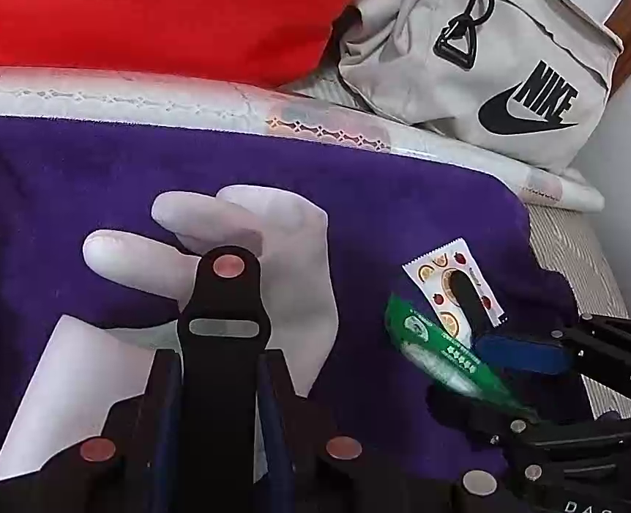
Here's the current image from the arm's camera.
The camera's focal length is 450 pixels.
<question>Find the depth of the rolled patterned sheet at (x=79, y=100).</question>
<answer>approx. 17cm</answer>
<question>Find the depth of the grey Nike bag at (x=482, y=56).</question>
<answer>approx. 29cm</answer>
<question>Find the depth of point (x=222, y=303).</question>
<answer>approx. 13cm</answer>
